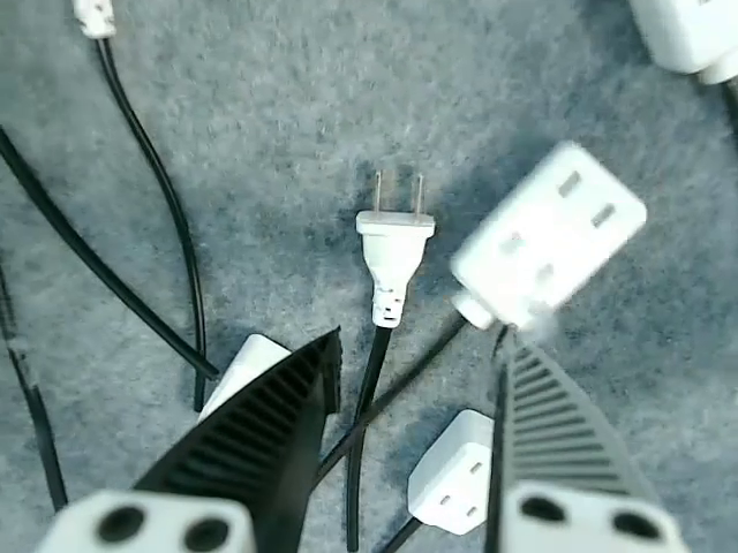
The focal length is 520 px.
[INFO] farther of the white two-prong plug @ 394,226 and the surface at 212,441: The white two-prong plug @ 394,226.
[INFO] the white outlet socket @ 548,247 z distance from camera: 6 in.
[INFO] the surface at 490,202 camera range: 7 in.
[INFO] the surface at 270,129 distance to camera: 6 in.
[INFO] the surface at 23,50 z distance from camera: 6 in.
